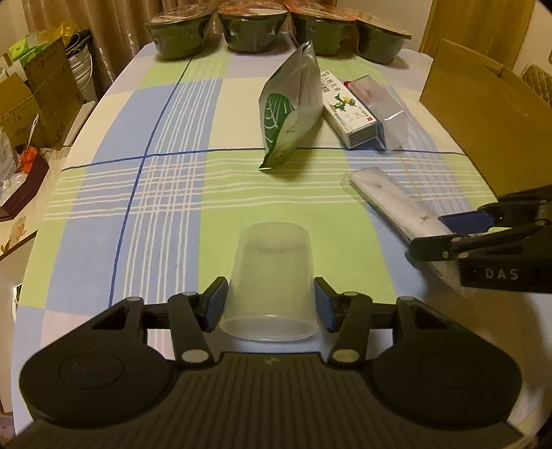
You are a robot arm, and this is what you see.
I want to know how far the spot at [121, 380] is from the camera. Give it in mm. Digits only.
46

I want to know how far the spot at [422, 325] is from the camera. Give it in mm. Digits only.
81

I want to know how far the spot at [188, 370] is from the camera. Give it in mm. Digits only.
56

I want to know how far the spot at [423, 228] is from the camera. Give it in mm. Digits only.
183

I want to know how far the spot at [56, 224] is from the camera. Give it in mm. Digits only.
196

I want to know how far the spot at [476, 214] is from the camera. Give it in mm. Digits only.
164

